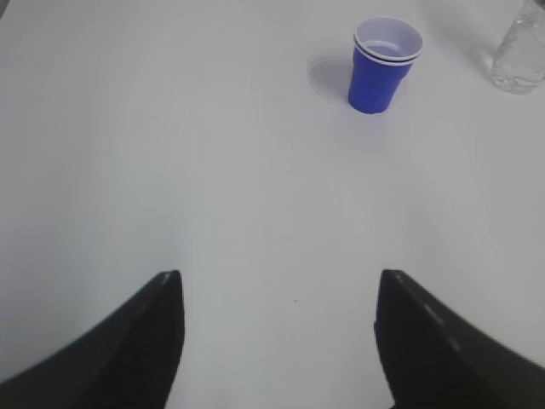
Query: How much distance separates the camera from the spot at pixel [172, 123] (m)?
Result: It's roughly 0.467 meters from the lens.
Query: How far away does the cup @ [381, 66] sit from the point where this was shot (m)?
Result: Roughly 0.443 meters.
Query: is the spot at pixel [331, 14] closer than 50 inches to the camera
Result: yes
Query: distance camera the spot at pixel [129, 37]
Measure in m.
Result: Its depth is about 0.548 meters.
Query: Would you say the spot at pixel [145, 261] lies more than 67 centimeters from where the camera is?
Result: no
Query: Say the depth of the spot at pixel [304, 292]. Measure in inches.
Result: Estimated at 14.4 inches.
